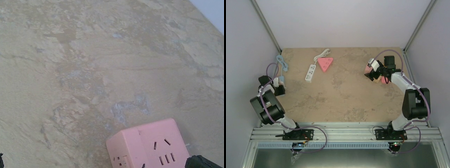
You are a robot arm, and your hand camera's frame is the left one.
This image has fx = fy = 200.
Query: how much do we shift the wrist sideways to center the fingers on the pink cube socket at (151, 155)
Answer in cm. Tell me briefly.
Result: Should be 5.1 cm right.
Query: How far does the TCP still need to travel forward to reach the level of the pink cube socket at (151, 155)? Answer in cm. Answer in a sentence.
Result: The pink cube socket at (151, 155) is 6.8 cm ahead.
